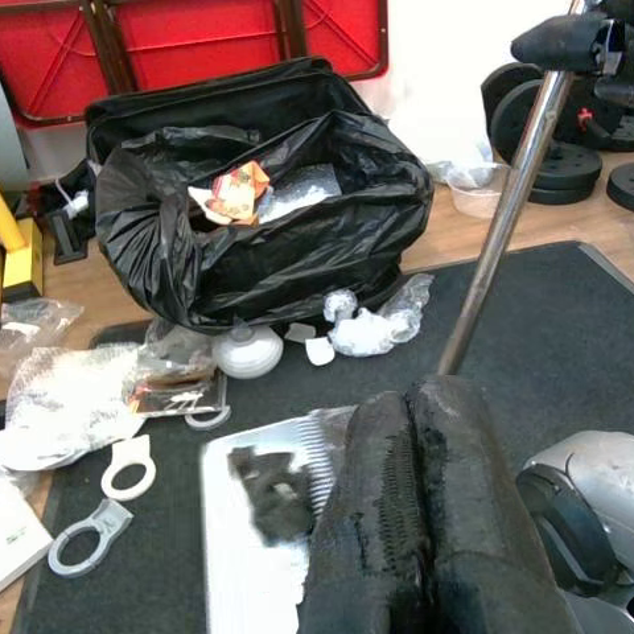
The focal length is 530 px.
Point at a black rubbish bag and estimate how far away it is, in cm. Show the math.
Position in the image: (264, 274)
Edge pixels: (101, 245), (431, 200)
Size in the image = sqrt((431 - 101)**2 + (245 - 200)**2) = 333 px
True size ~ 49.3 cm
Distance = focal length * true size / size in the image = 530 * 49.3 / 333 = 78.5 cm
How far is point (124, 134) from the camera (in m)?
0.92
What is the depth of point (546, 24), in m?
0.33
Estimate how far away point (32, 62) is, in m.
1.08
